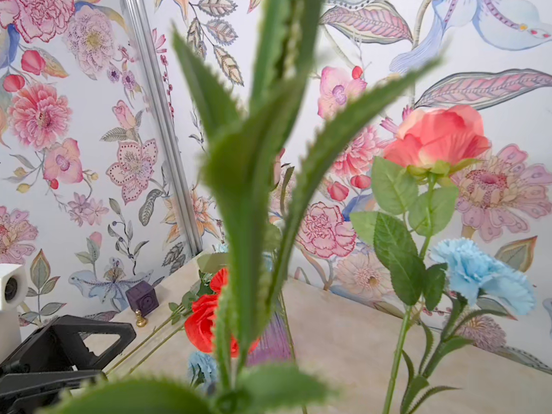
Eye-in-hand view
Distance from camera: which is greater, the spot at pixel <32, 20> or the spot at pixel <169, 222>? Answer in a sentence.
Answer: The spot at pixel <169, 222> is farther.
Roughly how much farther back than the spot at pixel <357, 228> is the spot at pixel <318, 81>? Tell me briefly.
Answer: About 0.269 m.
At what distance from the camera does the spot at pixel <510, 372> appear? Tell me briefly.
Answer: Estimated at 0.605 m.
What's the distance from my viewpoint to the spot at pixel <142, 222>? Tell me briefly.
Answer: Roughly 0.910 m.
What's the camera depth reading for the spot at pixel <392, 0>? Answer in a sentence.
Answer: It's 0.520 m away.
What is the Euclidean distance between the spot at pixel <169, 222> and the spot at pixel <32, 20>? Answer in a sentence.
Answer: I get 0.568 m.
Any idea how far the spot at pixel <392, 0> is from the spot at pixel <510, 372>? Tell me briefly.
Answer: Straight line: 0.581 m.
